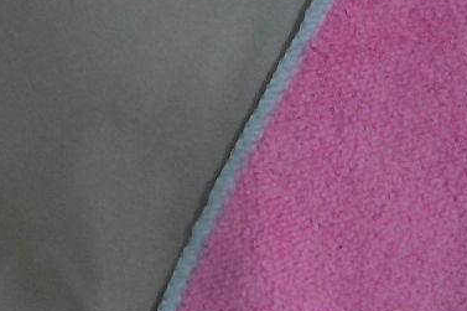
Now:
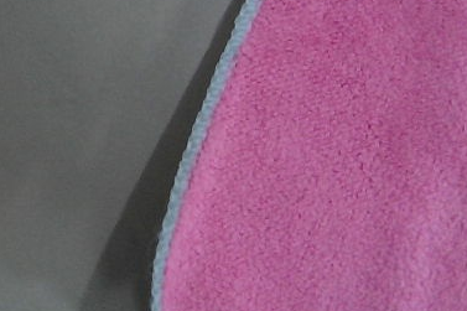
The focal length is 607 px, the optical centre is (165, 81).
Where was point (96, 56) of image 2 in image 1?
[140, 82]
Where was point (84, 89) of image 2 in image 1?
[126, 123]
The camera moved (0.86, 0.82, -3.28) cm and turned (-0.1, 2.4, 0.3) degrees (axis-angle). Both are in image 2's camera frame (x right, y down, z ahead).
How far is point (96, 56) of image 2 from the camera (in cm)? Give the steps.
Same point in image 1: (140, 82)
Lens distortion: small
With the camera's turn undone = (140, 82) rotated by (0.1, -2.4, -0.3) degrees = (114, 81)
Shift in y = 81 - 56 = 25 px
Pixels from centre = 81 - 81 = 0 px
Depth = (focal length * move down - pixels from centre * move ahead) / shift = (607 * 0.82 - 0 * (-3.28)) / 25 = (497.74 - 0) / 25 = 497.74 / 25 = 19.9 cm
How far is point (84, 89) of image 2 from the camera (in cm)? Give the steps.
Same point in image 1: (126, 123)
Lens distortion: small
With the camera's turn undone = (126, 123) rotated by (0.1, -2.4, -0.3) degrees = (101, 122)
Shift in y = 122 - 89 = 33 px
Pixels from centre = 122 - 81 = 41 px
Depth = (focal length * move down - pixels from centre * move ahead) / shift = (607 * 0.82 - 41 * (-3.28)) / 33 = (497.74 - (-134.48)) / 33 = 632.22 / 33 = 19.2 cm
